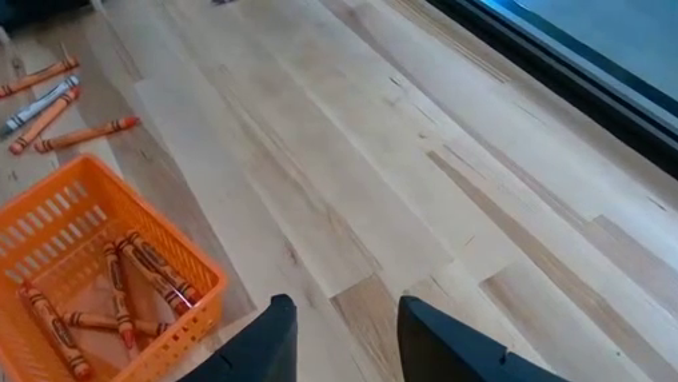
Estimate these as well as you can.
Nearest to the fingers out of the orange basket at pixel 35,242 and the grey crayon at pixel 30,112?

orange basket

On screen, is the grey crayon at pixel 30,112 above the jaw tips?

yes

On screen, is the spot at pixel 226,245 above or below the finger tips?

above

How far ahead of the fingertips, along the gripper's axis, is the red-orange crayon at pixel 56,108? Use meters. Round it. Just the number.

0.33

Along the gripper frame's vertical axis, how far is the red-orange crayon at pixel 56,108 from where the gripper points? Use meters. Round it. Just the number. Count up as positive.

+0.03

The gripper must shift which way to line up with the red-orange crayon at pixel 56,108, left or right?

left

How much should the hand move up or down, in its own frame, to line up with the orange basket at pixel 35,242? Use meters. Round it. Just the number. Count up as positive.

-0.05

